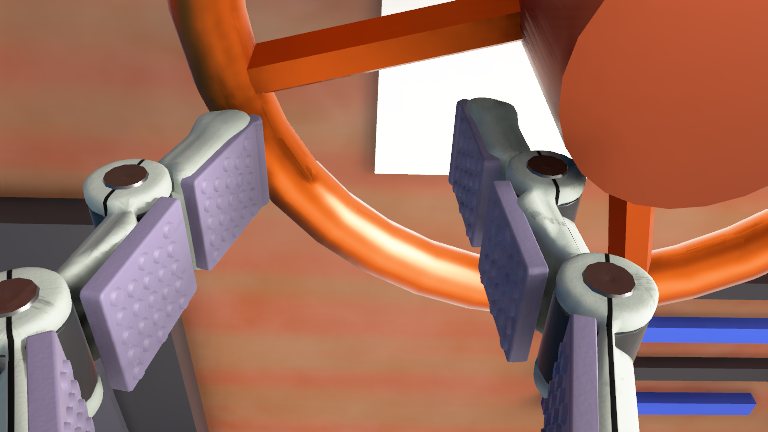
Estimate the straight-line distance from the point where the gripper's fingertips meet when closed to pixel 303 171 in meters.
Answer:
0.018

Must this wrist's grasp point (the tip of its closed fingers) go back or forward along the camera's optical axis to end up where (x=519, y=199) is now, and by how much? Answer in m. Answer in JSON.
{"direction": "back", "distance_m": 0.024}

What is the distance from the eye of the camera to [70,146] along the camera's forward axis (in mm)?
274

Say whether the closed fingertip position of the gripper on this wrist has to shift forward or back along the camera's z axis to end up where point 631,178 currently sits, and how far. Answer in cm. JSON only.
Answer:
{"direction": "back", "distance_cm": 2.5}

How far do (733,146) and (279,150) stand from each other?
0.093m

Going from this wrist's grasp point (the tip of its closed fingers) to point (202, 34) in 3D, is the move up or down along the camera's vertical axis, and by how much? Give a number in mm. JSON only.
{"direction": "up", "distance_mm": 28}

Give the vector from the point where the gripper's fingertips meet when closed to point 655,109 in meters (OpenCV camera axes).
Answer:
(0.056, -0.009, -0.034)

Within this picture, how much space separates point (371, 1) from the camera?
0.236m

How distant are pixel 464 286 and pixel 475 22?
0.076 m

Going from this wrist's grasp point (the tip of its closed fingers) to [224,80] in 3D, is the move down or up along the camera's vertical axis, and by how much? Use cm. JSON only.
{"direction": "up", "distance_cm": 2.1}

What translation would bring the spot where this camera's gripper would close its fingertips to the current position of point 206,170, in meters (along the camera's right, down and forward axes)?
(-0.022, 0.000, -0.019)

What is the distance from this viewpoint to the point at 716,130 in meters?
0.108

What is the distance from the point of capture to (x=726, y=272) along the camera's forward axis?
0.178 metres

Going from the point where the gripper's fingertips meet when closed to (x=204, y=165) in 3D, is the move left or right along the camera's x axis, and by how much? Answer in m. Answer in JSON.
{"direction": "left", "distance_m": 0.023}

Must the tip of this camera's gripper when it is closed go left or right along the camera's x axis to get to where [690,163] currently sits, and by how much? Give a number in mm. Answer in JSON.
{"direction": "right", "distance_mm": 65}

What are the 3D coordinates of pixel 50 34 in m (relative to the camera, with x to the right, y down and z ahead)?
(-0.125, -0.068, 0.241)

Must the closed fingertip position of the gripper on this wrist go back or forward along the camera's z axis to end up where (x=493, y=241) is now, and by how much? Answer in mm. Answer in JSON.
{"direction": "back", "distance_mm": 19}

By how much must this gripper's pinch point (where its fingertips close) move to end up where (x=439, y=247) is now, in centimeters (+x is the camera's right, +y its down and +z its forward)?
(2.7, 1.7, 4.1)

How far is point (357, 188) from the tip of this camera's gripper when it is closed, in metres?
0.152
